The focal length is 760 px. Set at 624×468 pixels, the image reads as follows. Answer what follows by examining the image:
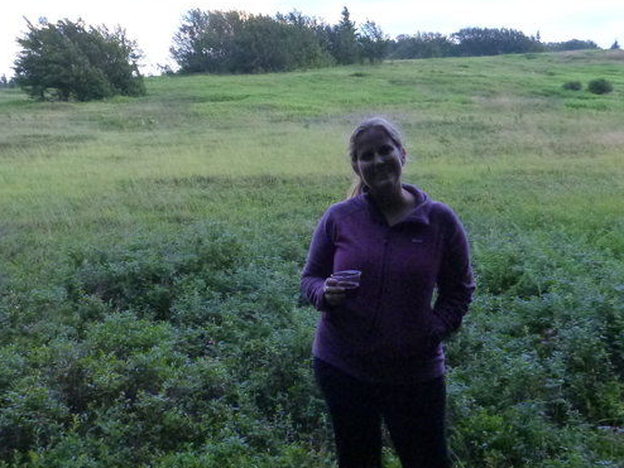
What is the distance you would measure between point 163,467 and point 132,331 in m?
2.17

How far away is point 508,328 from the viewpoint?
20.2ft

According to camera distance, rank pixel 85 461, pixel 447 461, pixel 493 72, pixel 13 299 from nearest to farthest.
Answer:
pixel 447 461
pixel 85 461
pixel 13 299
pixel 493 72

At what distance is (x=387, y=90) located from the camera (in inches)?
1369

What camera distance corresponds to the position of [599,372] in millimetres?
5344

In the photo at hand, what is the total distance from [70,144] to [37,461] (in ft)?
55.4

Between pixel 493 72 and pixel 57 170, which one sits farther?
pixel 493 72

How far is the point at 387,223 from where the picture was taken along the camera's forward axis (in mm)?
3187

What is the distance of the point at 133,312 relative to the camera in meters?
6.92

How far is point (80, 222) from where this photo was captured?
1085cm

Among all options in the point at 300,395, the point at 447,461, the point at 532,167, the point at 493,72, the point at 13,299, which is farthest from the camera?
the point at 493,72

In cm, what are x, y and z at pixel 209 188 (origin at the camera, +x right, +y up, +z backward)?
(-180, 79, -1327)

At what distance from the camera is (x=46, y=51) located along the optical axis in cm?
3475

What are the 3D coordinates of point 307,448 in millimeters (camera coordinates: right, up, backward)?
(-28, -1321, -4678)

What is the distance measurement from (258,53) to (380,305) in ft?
172

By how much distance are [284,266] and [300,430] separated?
10.5 ft

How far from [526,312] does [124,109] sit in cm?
2530

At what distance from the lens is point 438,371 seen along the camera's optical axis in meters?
3.17

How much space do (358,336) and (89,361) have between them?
3.03 meters

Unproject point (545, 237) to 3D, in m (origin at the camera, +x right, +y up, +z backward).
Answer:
(2.72, -0.05, -9.11)

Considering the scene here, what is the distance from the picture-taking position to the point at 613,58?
2468 inches

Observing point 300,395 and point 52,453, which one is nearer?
point 52,453

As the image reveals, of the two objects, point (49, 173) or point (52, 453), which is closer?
point (52, 453)
